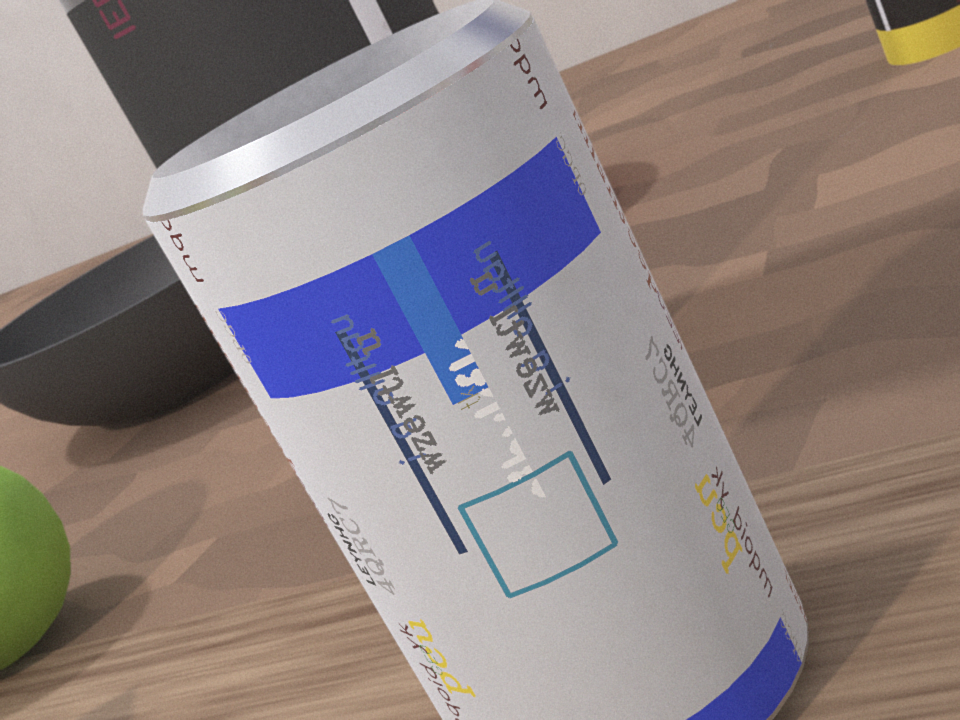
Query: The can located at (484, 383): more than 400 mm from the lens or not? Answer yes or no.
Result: No.
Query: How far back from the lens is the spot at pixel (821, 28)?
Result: The depth is 633 mm.
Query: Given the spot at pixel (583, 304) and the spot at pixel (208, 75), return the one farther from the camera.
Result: The spot at pixel (208, 75) is the more distant one.
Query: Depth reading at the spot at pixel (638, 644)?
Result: Maybe 193 mm.
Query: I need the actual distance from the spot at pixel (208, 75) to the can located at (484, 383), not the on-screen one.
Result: My estimate is 164 mm.
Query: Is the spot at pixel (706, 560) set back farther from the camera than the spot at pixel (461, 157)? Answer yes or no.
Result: Yes.
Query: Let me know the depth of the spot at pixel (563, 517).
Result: Its depth is about 185 mm.
